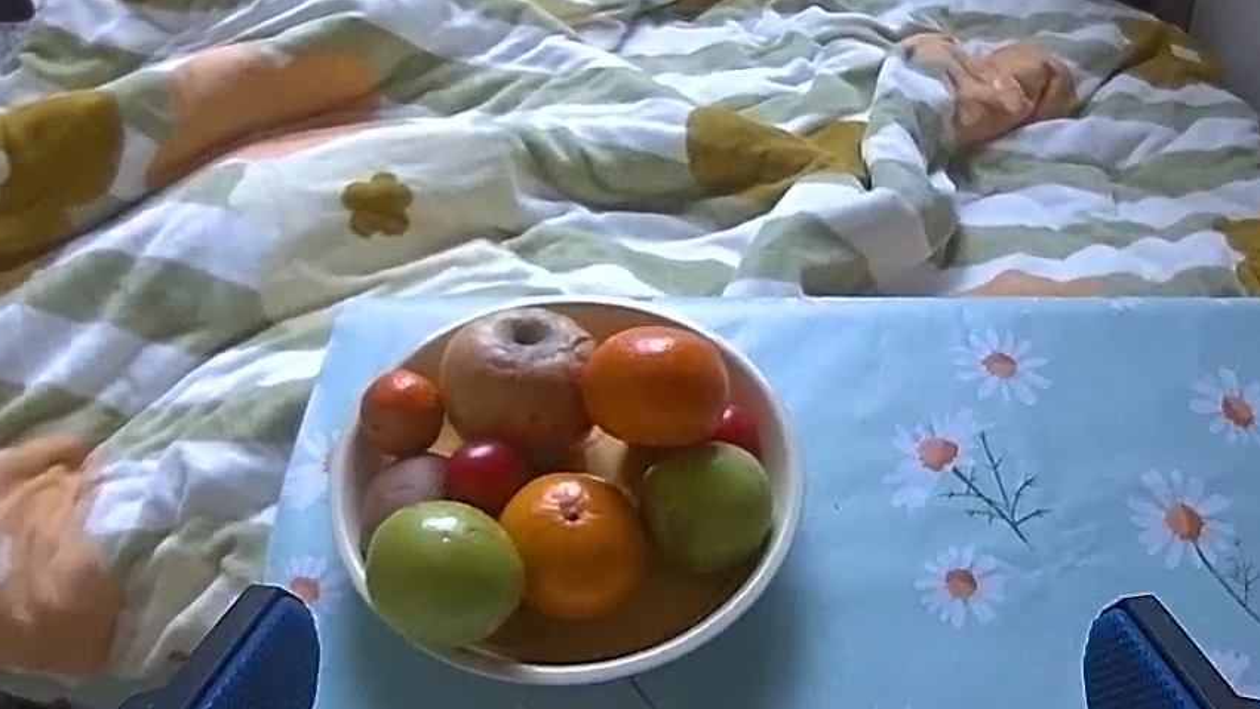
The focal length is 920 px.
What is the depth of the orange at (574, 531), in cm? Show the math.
Physical size ≈ 5.8 cm
Edge pixels: (557, 473), (600, 618)
Size in the image = sqrt((600 - 557)^2 + (618 - 473)^2) = 151 px
Depth = focal length * physical size / size in the image = 920 * 5.8 / 151 = 35.3 cm
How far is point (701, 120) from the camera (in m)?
0.877
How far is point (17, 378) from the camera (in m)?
0.631
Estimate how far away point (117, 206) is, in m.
0.772
